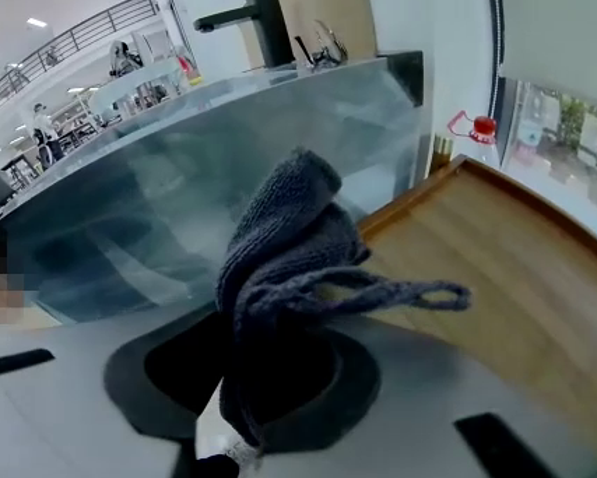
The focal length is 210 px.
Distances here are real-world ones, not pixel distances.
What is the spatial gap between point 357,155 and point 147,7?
25.776 ft

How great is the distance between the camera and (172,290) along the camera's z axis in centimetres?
20.5

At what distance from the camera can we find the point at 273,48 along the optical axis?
277mm

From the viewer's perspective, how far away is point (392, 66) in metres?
0.159

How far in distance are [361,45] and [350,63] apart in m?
0.163

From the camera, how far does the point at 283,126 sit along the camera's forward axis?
0.150m

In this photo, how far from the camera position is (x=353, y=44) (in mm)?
241

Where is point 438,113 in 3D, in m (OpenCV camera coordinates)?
(0.199, -0.157, 0.241)

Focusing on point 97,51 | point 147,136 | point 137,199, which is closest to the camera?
point 147,136

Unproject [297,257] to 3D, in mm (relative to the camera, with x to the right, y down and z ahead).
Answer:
(0, 8, 90)

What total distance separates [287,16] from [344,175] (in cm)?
40.7

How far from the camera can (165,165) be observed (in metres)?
0.126

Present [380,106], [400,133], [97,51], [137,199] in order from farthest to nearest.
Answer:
1. [97,51]
2. [400,133]
3. [380,106]
4. [137,199]

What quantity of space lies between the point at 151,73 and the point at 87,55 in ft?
21.861

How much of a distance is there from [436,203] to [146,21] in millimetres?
7817

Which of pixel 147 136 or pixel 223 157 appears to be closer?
pixel 147 136

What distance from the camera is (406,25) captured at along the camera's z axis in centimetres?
17.6

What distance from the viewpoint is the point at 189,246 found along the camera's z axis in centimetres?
18.0

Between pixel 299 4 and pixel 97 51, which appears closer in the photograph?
pixel 299 4

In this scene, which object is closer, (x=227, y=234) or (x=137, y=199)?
(x=137, y=199)

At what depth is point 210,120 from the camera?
122 millimetres

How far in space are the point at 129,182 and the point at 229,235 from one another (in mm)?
100

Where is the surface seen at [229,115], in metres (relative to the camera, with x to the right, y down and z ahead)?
(-0.046, -0.086, 0.126)
